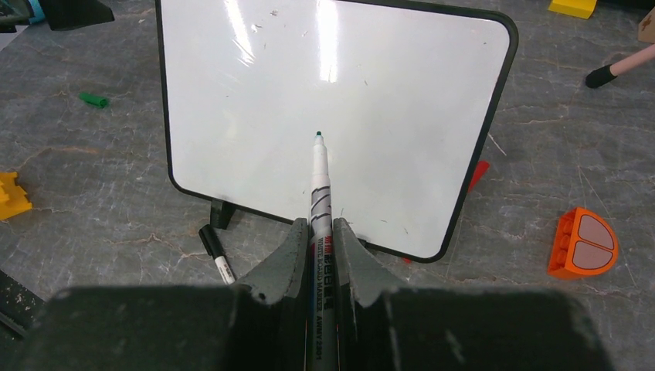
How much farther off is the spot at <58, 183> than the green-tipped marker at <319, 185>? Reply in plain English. I'd say 26.5 cm.
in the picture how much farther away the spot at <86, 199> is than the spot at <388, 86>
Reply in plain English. The spot at <86, 199> is farther by 13.9 cm.
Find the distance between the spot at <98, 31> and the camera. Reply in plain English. Maybe 52.8 cm.
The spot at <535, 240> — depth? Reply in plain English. It's about 33.2 cm away.
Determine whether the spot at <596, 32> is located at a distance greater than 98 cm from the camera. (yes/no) no
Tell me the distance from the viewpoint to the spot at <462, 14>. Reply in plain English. About 23.3 cm from the camera.
